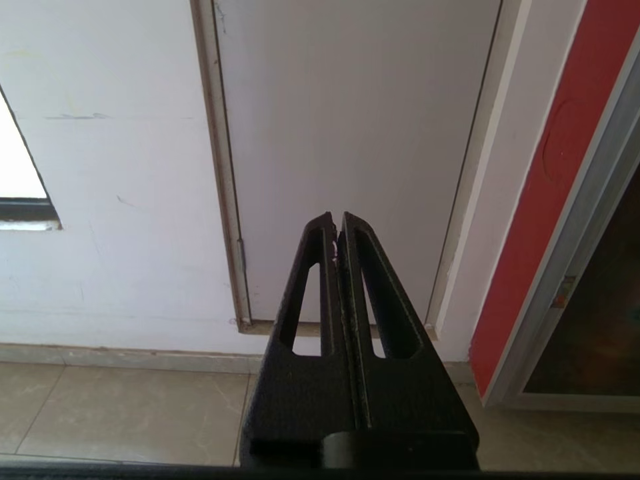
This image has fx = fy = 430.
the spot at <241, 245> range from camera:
1.11 meters.
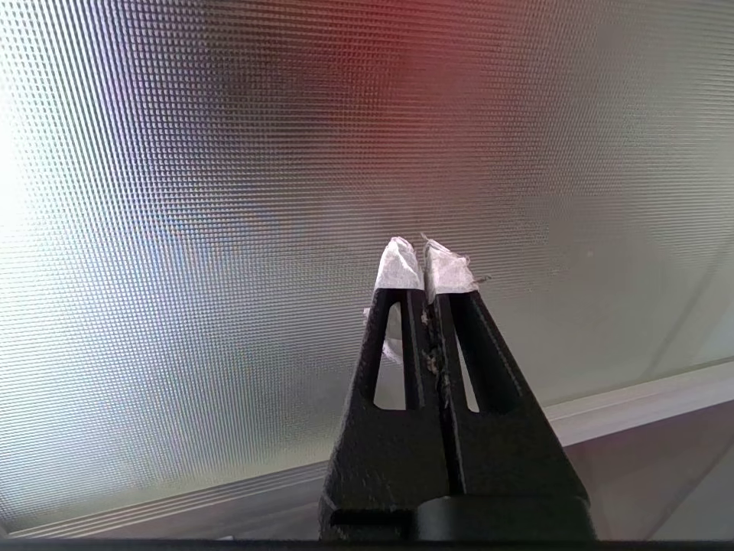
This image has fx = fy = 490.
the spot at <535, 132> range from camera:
0.26 meters.
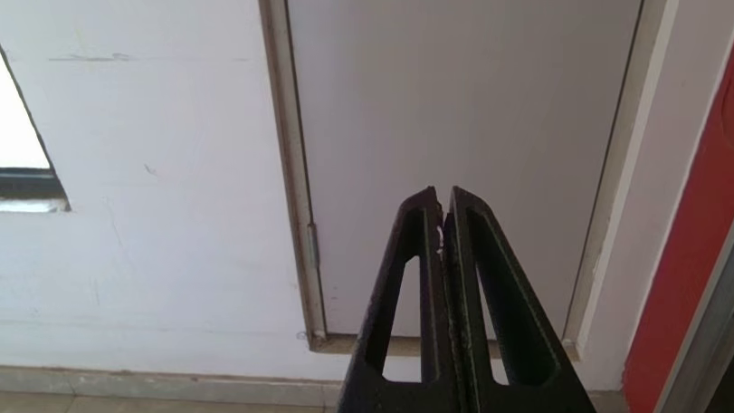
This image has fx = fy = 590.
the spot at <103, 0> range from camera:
0.87 meters.
